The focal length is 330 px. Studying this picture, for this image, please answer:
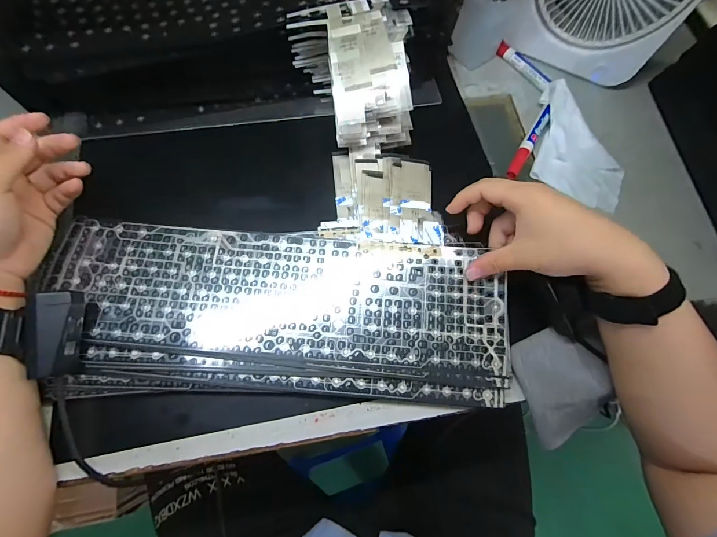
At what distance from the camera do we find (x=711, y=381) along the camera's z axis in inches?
10.56

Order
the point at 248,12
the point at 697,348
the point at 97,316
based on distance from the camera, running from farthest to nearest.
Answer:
the point at 248,12
the point at 97,316
the point at 697,348

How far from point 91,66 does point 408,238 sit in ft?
1.245

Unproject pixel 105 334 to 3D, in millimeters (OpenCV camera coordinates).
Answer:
(-231, 60, 304)

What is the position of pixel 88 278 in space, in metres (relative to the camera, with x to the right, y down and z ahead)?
(-0.261, 0.009, 0.321)

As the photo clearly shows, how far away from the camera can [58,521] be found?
0.821 m

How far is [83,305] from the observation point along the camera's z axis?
0.294 meters

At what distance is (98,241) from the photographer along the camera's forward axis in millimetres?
335

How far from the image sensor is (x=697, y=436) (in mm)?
278

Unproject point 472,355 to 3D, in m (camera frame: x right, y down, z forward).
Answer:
(0.108, 0.082, 0.314)

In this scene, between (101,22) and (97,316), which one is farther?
(101,22)

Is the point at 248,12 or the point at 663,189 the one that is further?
the point at 663,189

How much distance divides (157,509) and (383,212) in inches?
21.47

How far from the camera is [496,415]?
553 millimetres

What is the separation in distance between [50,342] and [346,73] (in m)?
0.344

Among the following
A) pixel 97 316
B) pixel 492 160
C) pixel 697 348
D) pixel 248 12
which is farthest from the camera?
pixel 492 160

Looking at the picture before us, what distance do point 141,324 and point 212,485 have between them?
336 millimetres

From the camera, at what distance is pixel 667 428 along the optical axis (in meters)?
0.293

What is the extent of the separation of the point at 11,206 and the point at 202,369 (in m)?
0.206

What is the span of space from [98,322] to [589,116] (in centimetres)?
68.7

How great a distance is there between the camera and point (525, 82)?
0.469m

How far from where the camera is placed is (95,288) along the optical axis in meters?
0.316

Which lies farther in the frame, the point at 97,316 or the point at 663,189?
the point at 663,189
